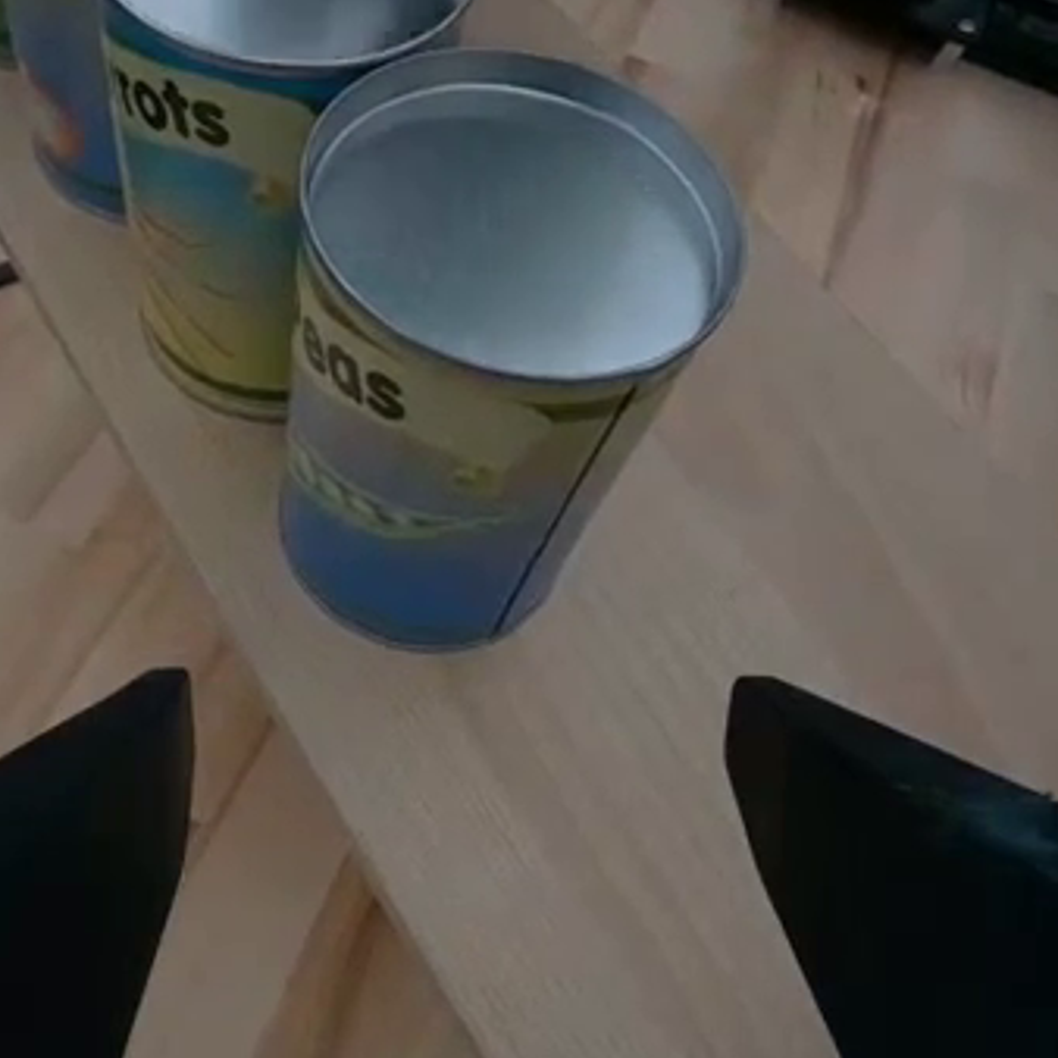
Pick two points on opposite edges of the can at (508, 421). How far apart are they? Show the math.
Physical span ≈ 11.3 cm
Endpoints: (494, 638), (534, 58)
Span in pixels = sqrt((534 - 494)^2 + (638 - 58)^2) = 581 px
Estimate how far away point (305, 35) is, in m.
0.166
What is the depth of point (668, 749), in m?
0.220
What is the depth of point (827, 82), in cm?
57.3
